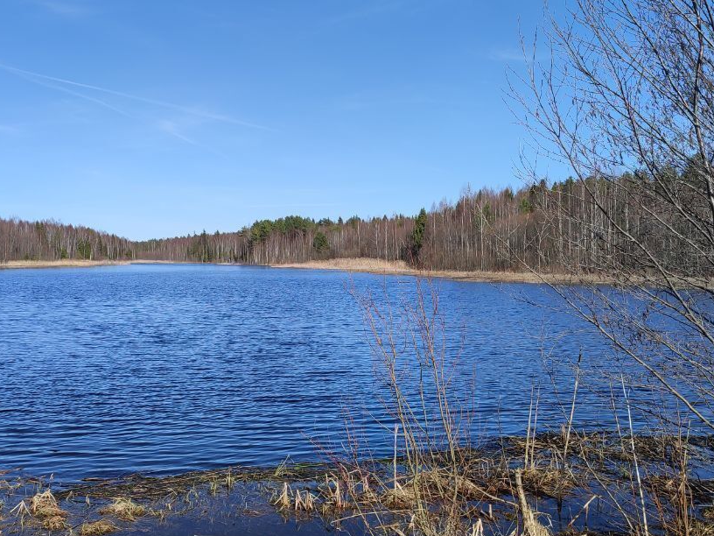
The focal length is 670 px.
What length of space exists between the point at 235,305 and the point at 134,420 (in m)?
26.3

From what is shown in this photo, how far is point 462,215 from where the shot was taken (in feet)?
241

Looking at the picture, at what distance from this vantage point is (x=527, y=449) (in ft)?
27.6

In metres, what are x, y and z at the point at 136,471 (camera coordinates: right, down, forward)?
(-3.13, 2.87, 9.31)

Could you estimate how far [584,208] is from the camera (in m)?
5.48

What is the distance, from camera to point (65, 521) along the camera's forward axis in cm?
704

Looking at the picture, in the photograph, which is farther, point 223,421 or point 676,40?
point 223,421

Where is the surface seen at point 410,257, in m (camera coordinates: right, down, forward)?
(0.67, -0.13, 8.50)

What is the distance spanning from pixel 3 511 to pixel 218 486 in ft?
8.03

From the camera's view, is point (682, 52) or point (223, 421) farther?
point (223, 421)

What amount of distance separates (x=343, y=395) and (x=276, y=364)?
14.4 feet

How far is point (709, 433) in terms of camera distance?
34.3 feet

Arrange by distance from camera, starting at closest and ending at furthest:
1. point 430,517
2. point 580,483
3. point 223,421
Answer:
point 430,517
point 580,483
point 223,421

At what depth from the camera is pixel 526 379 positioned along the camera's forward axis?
1613 centimetres

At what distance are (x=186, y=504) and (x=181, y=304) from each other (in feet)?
107

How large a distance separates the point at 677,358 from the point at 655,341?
977mm

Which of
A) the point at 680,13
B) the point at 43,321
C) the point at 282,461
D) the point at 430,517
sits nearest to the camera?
the point at 680,13

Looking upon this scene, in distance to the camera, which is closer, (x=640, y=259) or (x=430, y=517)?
(x=640, y=259)

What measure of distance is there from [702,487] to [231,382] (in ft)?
34.9

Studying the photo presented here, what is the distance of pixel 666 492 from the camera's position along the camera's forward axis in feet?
25.1

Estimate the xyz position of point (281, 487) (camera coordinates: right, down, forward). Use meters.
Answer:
(-0.96, 2.75, 8.38)

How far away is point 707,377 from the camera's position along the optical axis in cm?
483

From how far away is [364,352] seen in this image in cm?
2042
